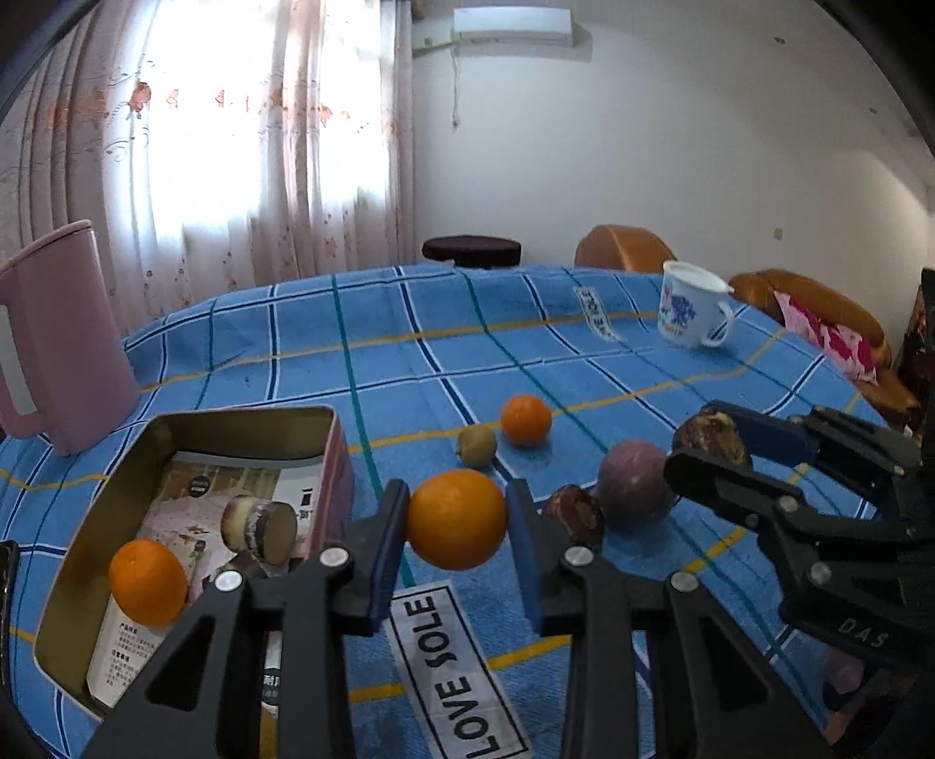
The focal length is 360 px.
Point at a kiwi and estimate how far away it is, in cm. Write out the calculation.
Pixel: (477, 447)
Opposite edges: (457, 448), (497, 448)
Apparent size = 497 - 457 = 40 px
Physical size: about 2.5 cm
Distance = focal length * physical size / apparent size = 360 * 2.5 / 40 = 22.5 cm
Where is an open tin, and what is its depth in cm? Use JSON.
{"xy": [336, 450], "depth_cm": 18.0}
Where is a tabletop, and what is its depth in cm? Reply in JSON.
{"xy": [409, 362], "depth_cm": 34.0}
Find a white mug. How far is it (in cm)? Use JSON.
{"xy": [690, 310], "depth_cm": 37.5}
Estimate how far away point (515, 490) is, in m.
0.110
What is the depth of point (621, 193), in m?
1.964
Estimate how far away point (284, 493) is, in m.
0.197
